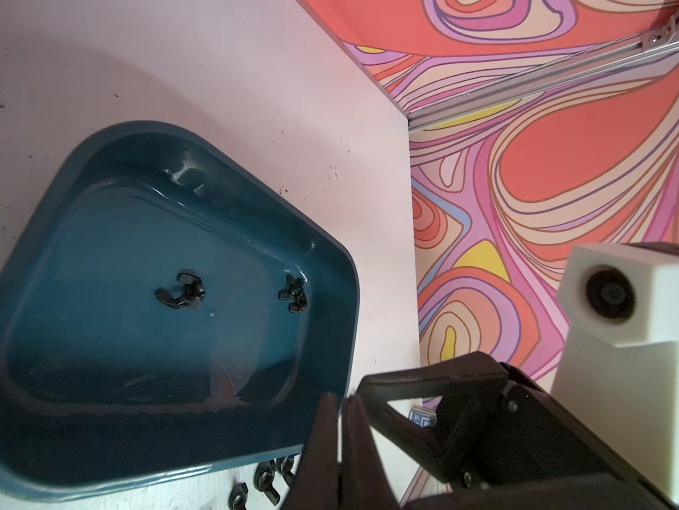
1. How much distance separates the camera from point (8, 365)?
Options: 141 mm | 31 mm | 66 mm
141 mm
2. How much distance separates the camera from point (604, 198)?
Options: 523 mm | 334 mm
523 mm
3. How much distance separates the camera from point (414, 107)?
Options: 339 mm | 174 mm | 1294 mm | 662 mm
662 mm
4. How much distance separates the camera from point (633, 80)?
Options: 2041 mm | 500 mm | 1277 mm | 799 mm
500 mm
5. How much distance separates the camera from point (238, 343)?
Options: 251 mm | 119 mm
251 mm
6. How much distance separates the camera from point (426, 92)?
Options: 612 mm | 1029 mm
612 mm
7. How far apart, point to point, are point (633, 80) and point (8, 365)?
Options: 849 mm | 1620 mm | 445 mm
849 mm
